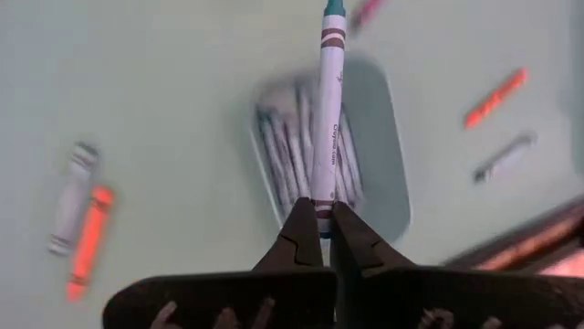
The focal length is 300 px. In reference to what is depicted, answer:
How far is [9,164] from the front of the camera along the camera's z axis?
0.612 ft

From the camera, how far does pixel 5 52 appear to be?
7.09 inches

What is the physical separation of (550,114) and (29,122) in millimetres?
475

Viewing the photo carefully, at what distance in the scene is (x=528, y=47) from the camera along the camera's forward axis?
0.303 meters

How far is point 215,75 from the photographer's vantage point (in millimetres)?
218

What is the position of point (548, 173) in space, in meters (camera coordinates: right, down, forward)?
(0.288, 0.010, 0.332)

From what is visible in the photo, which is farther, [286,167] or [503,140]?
[503,140]

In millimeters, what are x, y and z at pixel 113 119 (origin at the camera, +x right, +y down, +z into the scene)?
(-126, -31, 201)

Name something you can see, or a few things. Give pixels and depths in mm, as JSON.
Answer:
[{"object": "teal bin", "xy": [388, 160], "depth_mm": 258}, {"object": "teal crayon", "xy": [326, 109], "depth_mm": 101}]

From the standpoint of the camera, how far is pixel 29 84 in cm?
18.5

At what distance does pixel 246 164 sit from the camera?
232 mm

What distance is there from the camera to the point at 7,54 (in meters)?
0.180

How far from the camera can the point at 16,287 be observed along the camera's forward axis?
19.6 cm

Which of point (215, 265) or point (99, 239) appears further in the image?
point (215, 265)

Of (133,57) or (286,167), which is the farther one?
(286,167)

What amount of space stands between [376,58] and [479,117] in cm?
13.0

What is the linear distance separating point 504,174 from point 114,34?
37.6 centimetres

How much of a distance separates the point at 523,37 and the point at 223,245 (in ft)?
1.171
